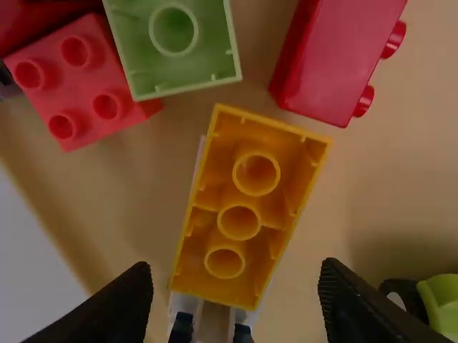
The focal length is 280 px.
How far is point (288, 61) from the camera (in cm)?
7.6
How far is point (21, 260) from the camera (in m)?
0.139
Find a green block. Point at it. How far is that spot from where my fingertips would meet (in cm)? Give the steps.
Where the fingertips would meet: at (236, 275), depth ~ 9.5 cm
Green block: at (137, 63), depth ~ 8.0 cm
Forward = object depth - fingertip depth = 8.0 - 9.5 = -1.5 cm
Right of the fingertips ~ -2.9 cm
Down from the fingertips ~ -6.6 cm
Straight-line distance = sqrt(forward**2 + right**2 + down**2) = sqrt((-1.5)**2 + (-2.9)**2 + (-6.6)**2) = 7.4 cm
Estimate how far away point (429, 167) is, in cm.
11.1
